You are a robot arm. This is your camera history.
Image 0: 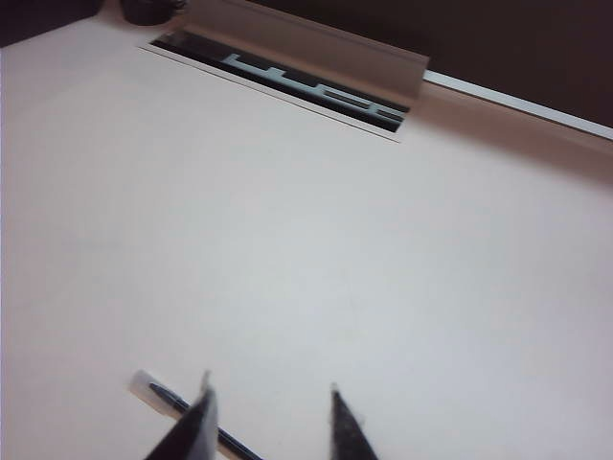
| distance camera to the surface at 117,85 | 21.5 inches |
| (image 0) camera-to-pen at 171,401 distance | 11.7 inches |
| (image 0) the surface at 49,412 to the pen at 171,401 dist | 3.1 inches |
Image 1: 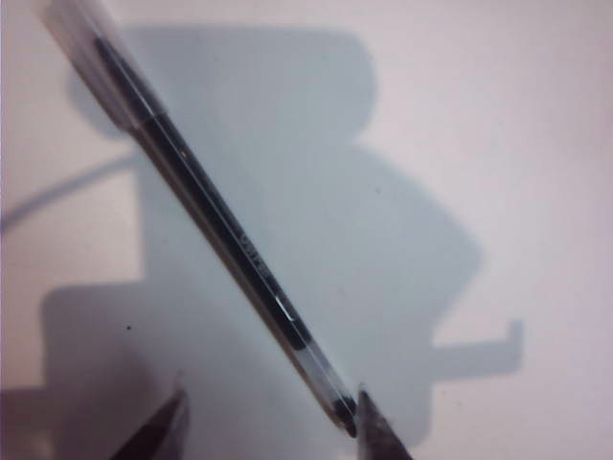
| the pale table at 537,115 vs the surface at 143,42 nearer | the surface at 143,42 |
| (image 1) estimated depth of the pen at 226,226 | 5.0 inches |
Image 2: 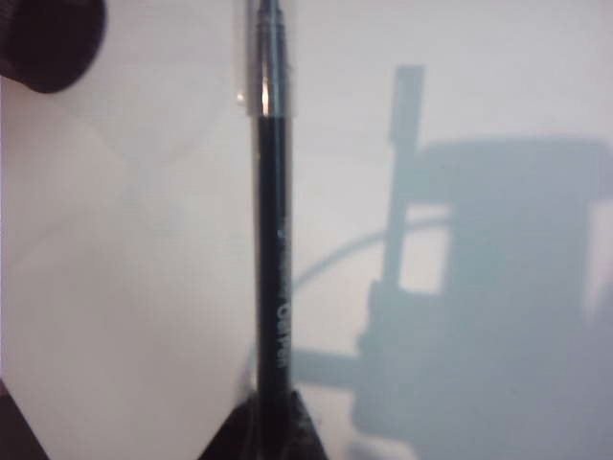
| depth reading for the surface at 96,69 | 10.7 inches |
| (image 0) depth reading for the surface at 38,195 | 16.2 inches |
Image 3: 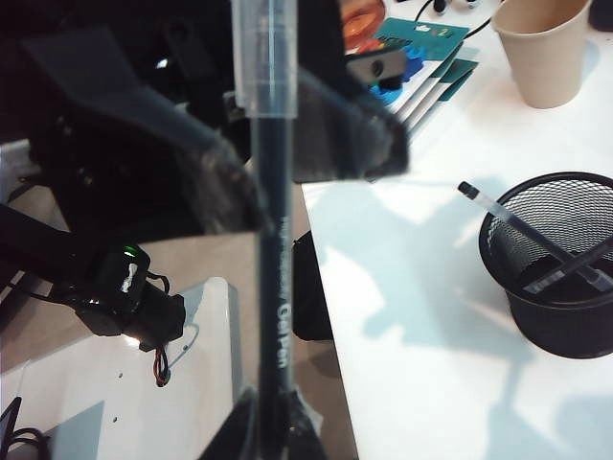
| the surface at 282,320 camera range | 3.4 inches |
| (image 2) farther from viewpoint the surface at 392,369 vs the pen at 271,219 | the surface at 392,369 |
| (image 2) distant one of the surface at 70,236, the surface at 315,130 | the surface at 70,236 |
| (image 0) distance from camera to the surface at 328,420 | 11.9 inches |
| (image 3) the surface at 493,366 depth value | 12.7 inches |
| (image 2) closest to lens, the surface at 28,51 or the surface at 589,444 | the surface at 589,444 |
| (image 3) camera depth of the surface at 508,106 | 17.6 inches |
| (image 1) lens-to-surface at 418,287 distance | 5.7 inches |
